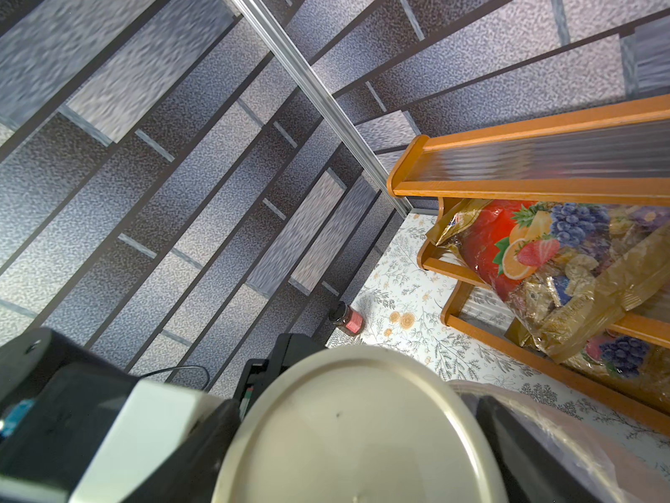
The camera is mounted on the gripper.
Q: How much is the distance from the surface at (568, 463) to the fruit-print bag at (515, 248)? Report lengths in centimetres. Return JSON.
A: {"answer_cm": 21.9}
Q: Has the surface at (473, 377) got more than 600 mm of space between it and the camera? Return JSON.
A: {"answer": false}
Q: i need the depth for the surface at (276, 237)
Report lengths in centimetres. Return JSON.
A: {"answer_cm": 72.8}
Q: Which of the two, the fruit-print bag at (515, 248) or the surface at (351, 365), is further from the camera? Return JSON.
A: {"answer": "fruit-print bag at (515, 248)"}
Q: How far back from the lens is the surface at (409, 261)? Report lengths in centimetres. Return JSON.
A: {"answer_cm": 74.6}
